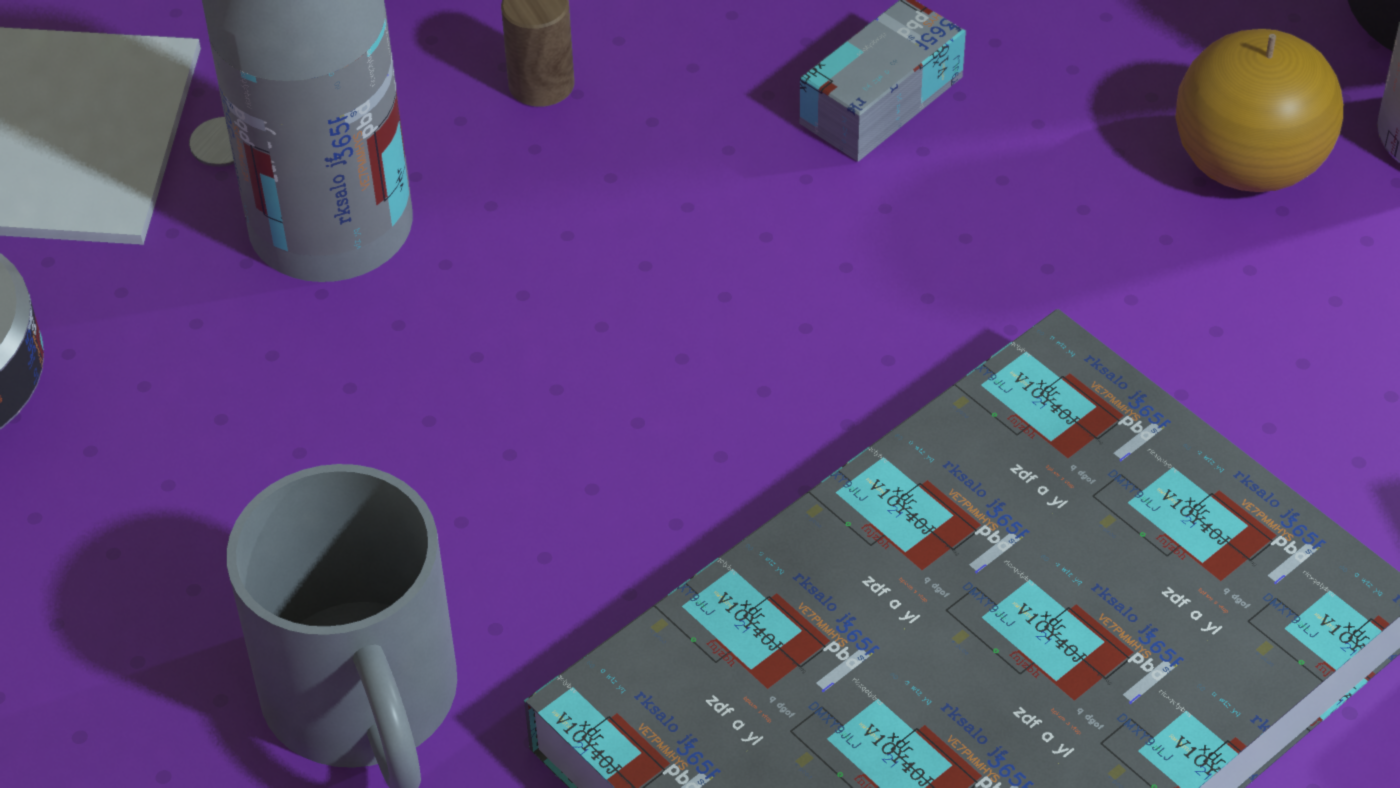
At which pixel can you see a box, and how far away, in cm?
(881, 77), 115.0 cm

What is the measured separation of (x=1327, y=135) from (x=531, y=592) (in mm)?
347

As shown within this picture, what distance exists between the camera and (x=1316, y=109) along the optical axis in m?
1.11

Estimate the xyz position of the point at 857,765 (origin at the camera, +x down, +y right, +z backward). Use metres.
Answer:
(0.119, 0.050, -0.950)

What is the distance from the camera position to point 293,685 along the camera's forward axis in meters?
0.96

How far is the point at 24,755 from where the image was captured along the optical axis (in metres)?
0.99

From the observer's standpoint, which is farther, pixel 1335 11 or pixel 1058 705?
pixel 1335 11

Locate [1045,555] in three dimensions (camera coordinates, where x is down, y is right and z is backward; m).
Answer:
(0.054, 0.116, -1.001)

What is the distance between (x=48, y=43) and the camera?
1201mm

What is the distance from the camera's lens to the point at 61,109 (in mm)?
1177

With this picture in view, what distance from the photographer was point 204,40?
1.21 meters

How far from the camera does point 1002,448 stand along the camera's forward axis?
1.03 metres

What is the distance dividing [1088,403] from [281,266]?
1.016ft

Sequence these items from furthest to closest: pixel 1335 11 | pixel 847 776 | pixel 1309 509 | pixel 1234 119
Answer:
pixel 1335 11 > pixel 1234 119 > pixel 1309 509 > pixel 847 776

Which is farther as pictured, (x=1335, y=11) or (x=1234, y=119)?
(x=1335, y=11)

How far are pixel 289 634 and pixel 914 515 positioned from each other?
22.0 centimetres

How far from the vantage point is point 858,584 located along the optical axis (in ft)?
3.26

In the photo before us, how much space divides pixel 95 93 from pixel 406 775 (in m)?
0.38
